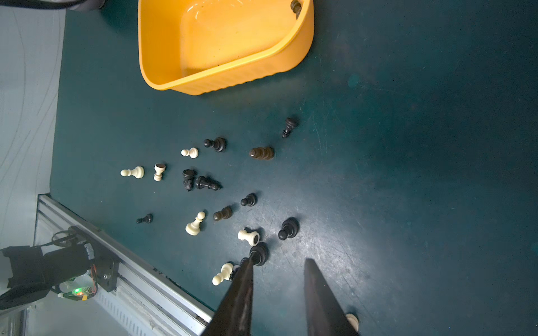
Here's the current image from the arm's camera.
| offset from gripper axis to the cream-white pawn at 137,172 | Left by 260 mm, down by 84 mm. |
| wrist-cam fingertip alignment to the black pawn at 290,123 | Right by 21 mm, up by 26 mm. |
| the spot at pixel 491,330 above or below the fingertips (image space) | Below. |
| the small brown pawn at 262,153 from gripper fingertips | 156 mm. |
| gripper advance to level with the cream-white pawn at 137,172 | 251 mm. |
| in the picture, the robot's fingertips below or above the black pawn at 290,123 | Below. |
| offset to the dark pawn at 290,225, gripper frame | Right by 21 mm, down by 82 mm, forward by 118 mm. |
